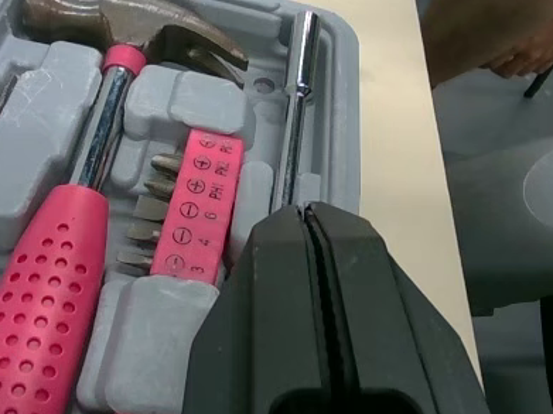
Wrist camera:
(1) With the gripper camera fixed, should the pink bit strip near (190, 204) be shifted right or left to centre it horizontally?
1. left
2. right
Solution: 2.
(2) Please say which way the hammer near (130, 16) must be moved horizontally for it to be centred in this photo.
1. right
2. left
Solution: 1.
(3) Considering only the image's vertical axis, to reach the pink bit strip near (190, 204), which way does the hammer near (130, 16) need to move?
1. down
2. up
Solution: 1.
